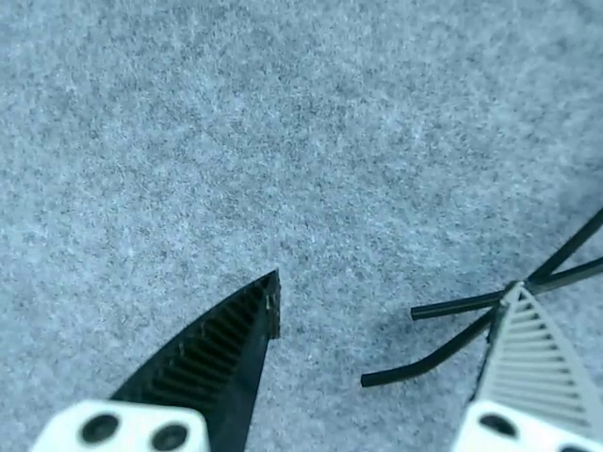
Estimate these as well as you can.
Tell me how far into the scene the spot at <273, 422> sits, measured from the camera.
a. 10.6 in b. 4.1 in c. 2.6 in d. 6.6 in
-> d.
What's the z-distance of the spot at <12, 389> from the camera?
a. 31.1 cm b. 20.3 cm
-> b.
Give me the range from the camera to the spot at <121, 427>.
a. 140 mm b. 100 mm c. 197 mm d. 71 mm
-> d.
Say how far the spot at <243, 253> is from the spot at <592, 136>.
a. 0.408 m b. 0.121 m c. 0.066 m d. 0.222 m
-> b.
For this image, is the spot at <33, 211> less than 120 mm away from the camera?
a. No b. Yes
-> a.
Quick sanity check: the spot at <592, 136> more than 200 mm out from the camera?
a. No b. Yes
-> a.
